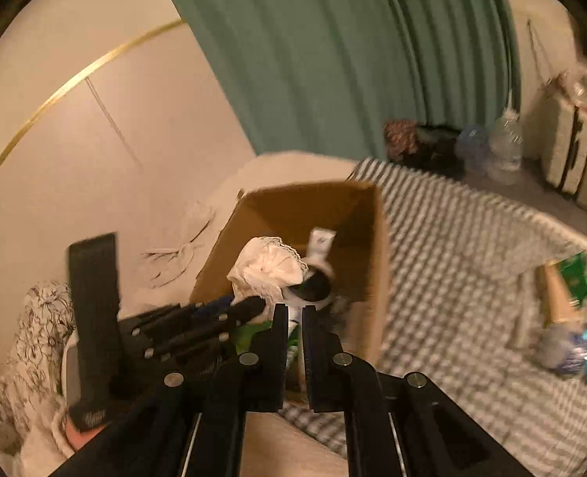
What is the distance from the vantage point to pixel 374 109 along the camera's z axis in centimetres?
118.4

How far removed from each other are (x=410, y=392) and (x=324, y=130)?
45.41 inches

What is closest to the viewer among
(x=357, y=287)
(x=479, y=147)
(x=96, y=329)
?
(x=96, y=329)

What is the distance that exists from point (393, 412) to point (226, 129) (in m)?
0.79

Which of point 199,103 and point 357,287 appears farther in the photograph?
point 199,103

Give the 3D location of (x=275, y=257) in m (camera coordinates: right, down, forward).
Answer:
(-0.015, 0.015, 0.197)

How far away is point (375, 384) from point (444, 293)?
32.6 centimetres

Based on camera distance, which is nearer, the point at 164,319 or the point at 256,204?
the point at 164,319

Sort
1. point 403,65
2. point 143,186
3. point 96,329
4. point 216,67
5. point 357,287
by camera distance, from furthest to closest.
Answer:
point 403,65 > point 216,67 > point 143,186 > point 357,287 > point 96,329

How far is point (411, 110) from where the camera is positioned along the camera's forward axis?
5.314ft

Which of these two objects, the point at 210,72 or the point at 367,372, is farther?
the point at 210,72

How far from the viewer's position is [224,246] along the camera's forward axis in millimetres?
352

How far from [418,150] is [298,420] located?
66.33 inches

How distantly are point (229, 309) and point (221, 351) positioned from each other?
49 mm

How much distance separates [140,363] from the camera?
10.6 centimetres

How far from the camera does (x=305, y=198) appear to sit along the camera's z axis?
1.193ft

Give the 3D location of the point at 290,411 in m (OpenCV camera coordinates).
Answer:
(-0.004, 0.240, 0.275)

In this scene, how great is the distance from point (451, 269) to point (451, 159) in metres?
1.36

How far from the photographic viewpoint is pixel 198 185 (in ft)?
2.27

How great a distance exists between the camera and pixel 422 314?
0.31m

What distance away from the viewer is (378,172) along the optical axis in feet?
1.67

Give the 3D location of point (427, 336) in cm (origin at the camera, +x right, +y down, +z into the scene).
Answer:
(19.0, 13.6, 28.4)

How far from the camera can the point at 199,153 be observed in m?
0.66
